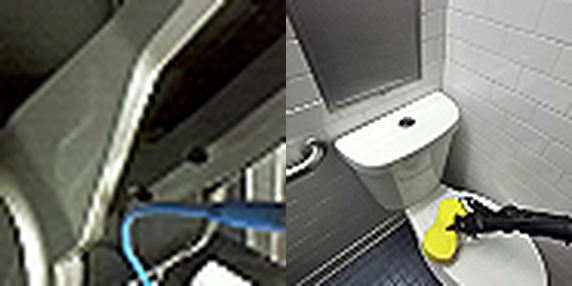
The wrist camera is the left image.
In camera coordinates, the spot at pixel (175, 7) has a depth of 181 mm.
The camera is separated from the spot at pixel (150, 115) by 208 mm.
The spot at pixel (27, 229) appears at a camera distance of 217 mm.
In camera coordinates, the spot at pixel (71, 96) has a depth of 207 mm.
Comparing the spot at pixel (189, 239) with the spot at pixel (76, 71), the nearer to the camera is the spot at pixel (76, 71).
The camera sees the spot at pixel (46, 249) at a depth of 218 mm.
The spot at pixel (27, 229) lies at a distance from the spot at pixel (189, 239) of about 147 mm.
